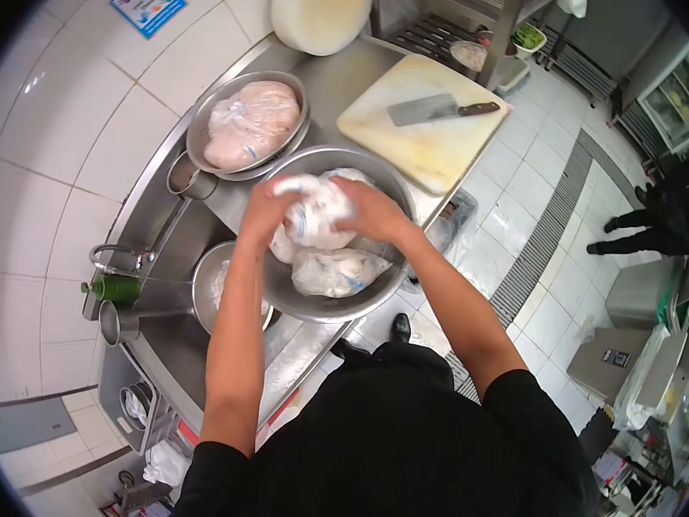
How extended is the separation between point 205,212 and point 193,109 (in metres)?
0.37

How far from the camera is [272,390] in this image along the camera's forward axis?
59.6cm

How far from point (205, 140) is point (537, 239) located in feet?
5.67

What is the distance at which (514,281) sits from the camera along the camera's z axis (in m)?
1.31

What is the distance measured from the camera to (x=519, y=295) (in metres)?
1.31

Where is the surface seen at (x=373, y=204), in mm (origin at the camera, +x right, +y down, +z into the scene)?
(46, -85, 413)

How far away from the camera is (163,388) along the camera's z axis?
26.19 inches

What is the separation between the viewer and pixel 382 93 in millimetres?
622

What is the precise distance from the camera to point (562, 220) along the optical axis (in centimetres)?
131.3

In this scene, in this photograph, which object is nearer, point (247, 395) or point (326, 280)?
point (247, 395)

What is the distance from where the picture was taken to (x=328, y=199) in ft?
1.42

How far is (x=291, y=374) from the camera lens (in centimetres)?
60.1

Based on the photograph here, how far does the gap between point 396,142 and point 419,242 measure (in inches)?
12.76

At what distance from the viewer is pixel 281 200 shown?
0.38 meters

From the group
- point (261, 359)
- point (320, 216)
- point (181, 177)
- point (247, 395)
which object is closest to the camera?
point (247, 395)

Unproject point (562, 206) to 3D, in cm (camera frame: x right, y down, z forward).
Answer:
(147.5, -37.4, 132.9)

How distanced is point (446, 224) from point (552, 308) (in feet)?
3.04

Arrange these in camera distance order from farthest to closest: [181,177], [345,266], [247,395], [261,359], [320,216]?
[181,177] > [345,266] > [320,216] > [261,359] > [247,395]

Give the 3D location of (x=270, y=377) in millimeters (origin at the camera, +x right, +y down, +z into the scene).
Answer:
(-189, 298, 603)

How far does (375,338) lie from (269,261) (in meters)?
0.97

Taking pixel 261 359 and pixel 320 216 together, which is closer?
pixel 261 359

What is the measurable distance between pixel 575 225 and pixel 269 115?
1.84m

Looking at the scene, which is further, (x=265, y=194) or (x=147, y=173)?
(x=147, y=173)
